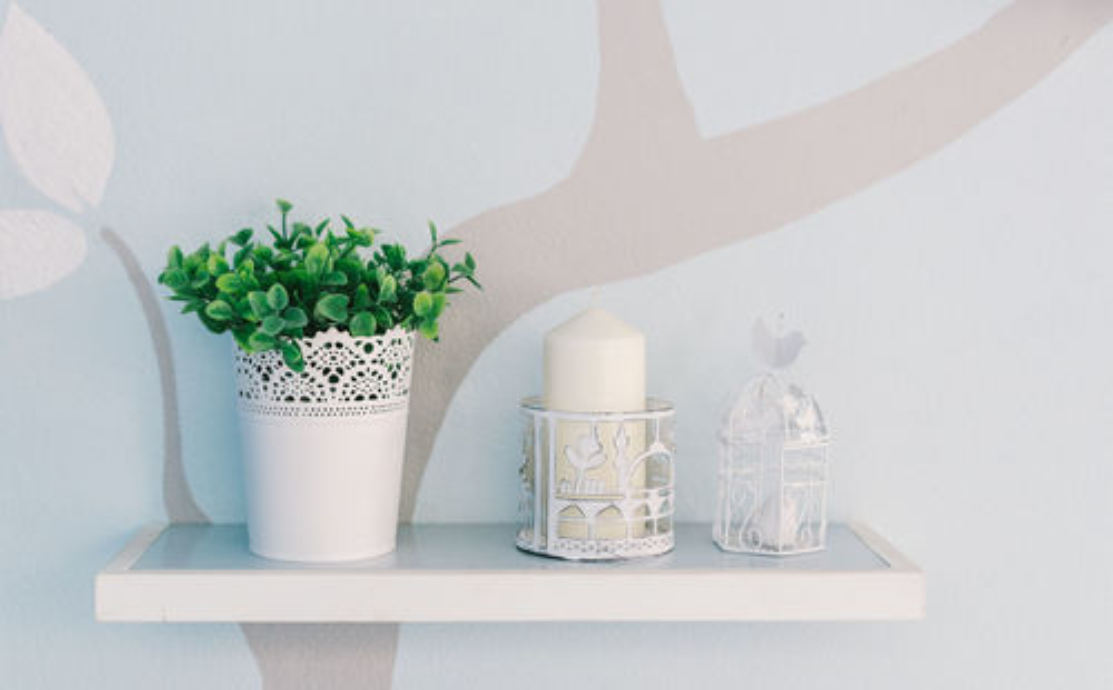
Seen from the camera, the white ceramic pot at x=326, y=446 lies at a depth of 4 ft.
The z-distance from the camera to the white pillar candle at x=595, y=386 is 4 ft.
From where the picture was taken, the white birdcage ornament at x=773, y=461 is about 4 ft away.
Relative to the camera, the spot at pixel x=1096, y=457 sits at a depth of 4 ft.
